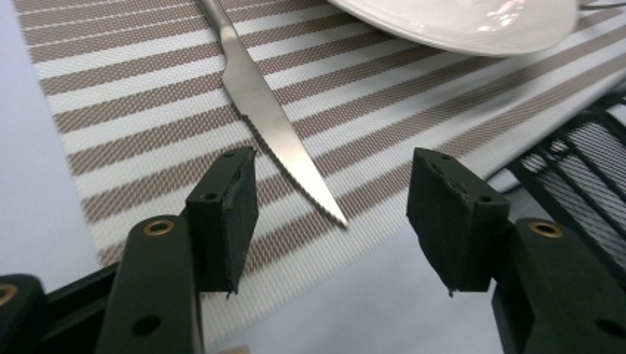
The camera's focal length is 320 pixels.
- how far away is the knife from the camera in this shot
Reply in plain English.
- Maybe 156 millimetres.
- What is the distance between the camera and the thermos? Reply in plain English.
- The camera can't see the thermos from here.
